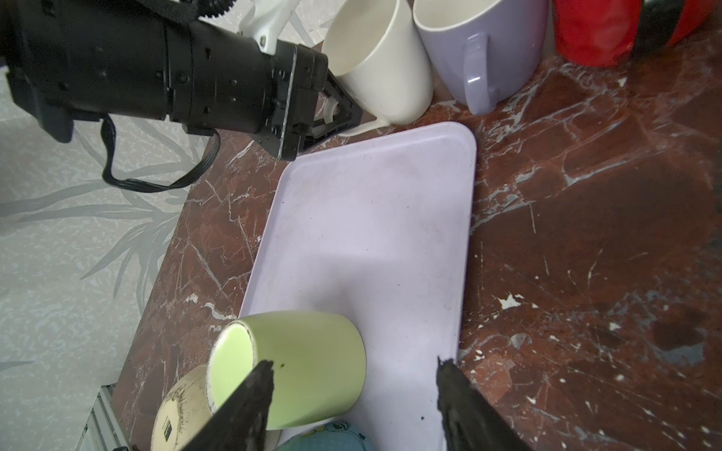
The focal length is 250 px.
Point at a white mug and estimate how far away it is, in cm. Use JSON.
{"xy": [374, 50], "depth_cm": 19.5}
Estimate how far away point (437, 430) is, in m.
0.176
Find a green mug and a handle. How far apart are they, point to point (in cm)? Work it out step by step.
Green mug: at (312, 343), depth ≈ 19.0 cm
Handle: at (477, 91), depth ≈ 17.3 cm
Gap in the image plane ≈ 20.4 cm
Depth gap = 19.0 − 17.3 = 1.7 cm
Total distance = √(gap in the image plane² + depth gap²) = √(20.4² + 1.7²) = 20.5 cm
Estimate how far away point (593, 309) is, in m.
0.152
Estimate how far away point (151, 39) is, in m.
0.127
